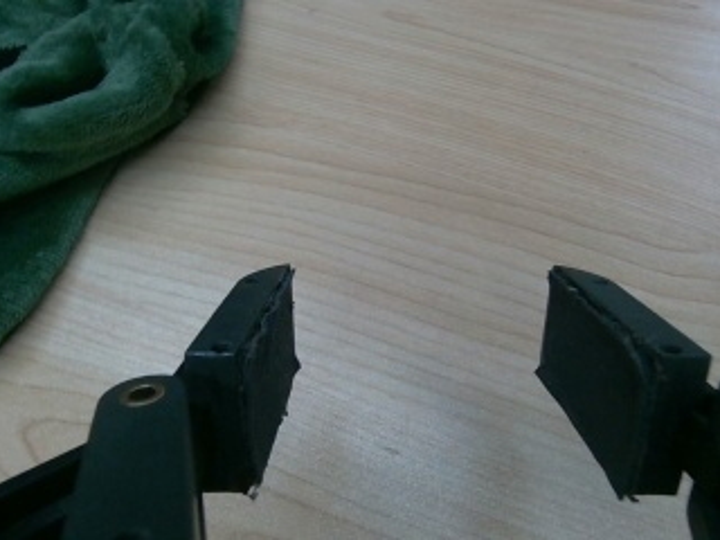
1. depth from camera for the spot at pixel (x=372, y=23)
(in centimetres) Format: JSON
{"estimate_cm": 23}
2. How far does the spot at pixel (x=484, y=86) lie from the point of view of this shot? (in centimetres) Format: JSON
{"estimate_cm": 20}
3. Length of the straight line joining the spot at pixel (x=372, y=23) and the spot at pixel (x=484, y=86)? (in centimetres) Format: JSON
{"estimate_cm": 7}
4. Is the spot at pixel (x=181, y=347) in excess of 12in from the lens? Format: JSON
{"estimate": false}
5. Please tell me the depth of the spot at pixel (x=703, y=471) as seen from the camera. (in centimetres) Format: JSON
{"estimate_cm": 6}
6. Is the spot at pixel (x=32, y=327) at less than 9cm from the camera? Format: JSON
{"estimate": false}
